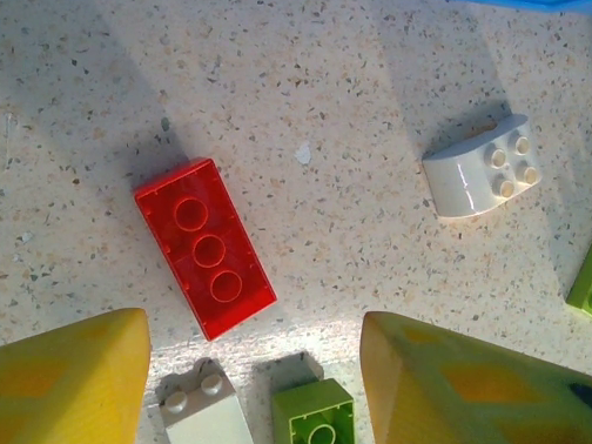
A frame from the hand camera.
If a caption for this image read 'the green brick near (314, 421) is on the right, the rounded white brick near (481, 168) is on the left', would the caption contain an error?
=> yes
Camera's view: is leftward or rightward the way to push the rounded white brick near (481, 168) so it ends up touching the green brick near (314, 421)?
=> leftward
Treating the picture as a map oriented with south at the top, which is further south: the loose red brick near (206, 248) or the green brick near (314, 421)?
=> the loose red brick
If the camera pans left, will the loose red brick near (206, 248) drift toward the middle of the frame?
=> yes
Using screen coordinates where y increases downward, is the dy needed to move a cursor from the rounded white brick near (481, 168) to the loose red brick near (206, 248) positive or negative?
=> positive
